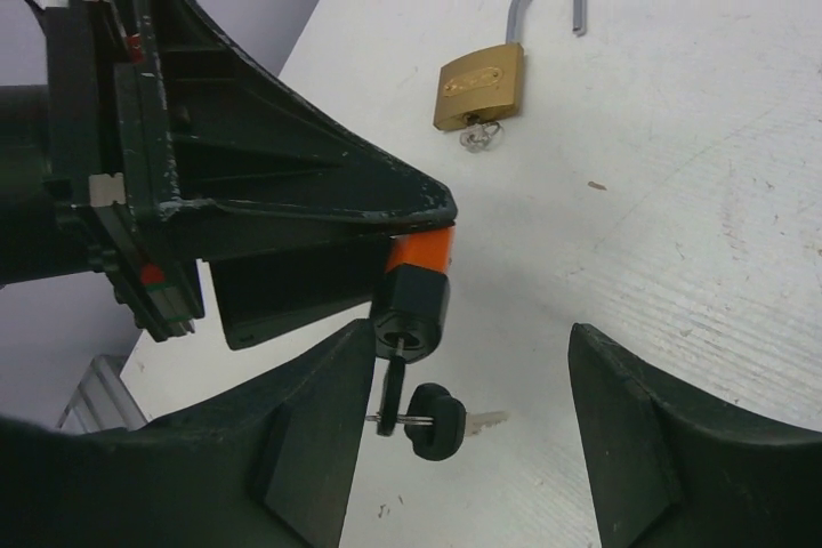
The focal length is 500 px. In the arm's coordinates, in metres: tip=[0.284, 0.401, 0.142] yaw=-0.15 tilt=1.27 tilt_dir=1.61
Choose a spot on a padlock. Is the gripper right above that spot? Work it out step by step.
Padlock: at (416, 287)
Going straight down, the gripper lands at: (605, 384)
Error right in the image ≈ -0.012 m
Error up in the image ≈ 0.013 m
Image right, in the arm's axes = (cos(yaw), sin(yaw)) = (cos(-0.15), sin(-0.15)) = (0.989, -0.149)
Image up, in the arm's axes = (-sin(yaw), cos(yaw)) = (0.149, 0.989)
Move = error right * image right + error up * image up = -0.012 * (0.989, -0.149) + 0.013 * (0.149, 0.989) = (-0.010, 0.015) m
New position = tip + move = (0.284, 0.401) + (-0.010, 0.015) = (0.274, 0.416) m
Length of the move = sqrt((-0.010)^2 + 0.015^2) = 0.018 m
Lined up (within 0.02 m)? 0.018 < 0.02, so yes
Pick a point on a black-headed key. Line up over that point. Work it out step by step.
Black-headed key: at (392, 394)
Going straight down, the gripper lands at: (605, 384)
Error right in the image ≈ -0.029 m
Error up in the image ≈ -0.016 m
Image right, in the arm's axes = (cos(yaw), sin(yaw)) = (cos(-0.15), sin(-0.15)) = (0.989, -0.149)
Image up, in the arm's axes = (-sin(yaw), cos(yaw)) = (0.149, 0.989)
Move = error right * image right + error up * image up = -0.029 * (0.989, -0.149) + (-0.016) * (0.149, 0.989) = (-0.031, -0.012) m
New position = tip + move = (0.284, 0.401) + (-0.031, -0.012) = (0.253, 0.389) m
Length of the move = sqrt((-0.031)^2 + (-0.012)^2) = 0.033 m
Already lined up (within 0.02 m)? 0.033 >= 0.02, so no
